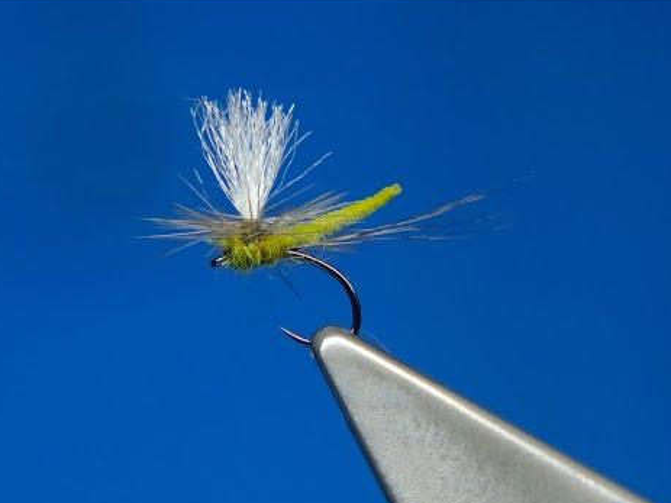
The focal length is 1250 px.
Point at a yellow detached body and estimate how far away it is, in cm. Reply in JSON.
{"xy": [297, 235], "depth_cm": 9.1}
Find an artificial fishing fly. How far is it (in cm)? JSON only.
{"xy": [261, 189], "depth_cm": 9.5}
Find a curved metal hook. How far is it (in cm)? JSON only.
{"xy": [339, 281], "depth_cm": 8.8}
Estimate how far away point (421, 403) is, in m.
0.072
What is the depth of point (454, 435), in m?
0.072
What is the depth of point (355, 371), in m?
0.074
